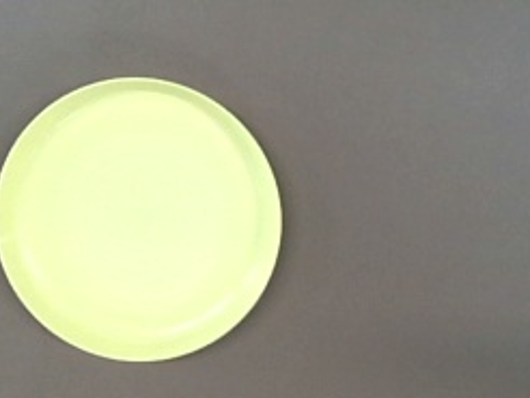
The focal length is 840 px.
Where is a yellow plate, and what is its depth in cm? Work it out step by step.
Pixel: (136, 192)
Edges: (137, 78), (137, 360)
Size in pixels = 360 − 78 = 282 px
Actual size ≈ 18.5 cm
Distance = focal length × actual size / size in pixels = 840 × 18.5 / 282 = 55.1 cm
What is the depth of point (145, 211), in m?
0.549
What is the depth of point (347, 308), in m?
0.563
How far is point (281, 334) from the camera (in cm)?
56.8
